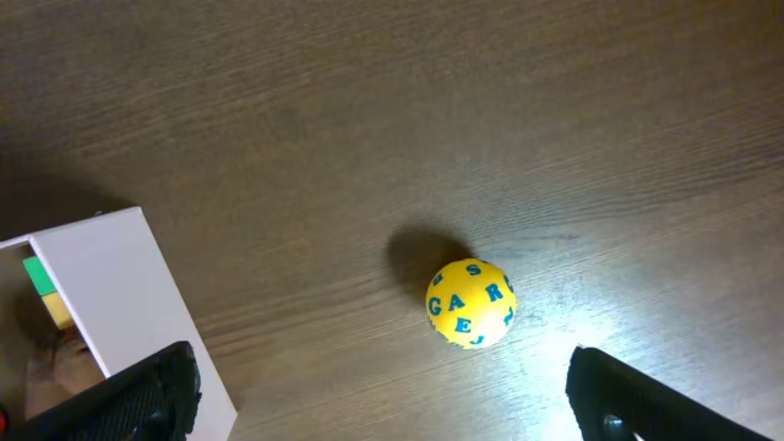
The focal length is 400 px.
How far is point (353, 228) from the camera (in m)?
0.311
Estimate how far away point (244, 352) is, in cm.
31.8
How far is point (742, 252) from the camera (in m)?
0.352
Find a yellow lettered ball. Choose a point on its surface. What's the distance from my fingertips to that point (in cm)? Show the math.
Where the fingertips would meet: at (387, 365), depth ≈ 9.5 cm
Yellow lettered ball: at (472, 300), depth ≈ 26.5 cm
Ahead = object depth - fingertip depth = 26.5 - 9.5 = 17.0 cm
Right of the fingertips ≈ 5.6 cm
Down from the fingertips ≈ 2.0 cm
Straight-line distance = sqrt(ahead^2 + right^2 + down^2) = sqrt(17.0^2 + 5.6^2 + 2.0^2) = 18.0 cm
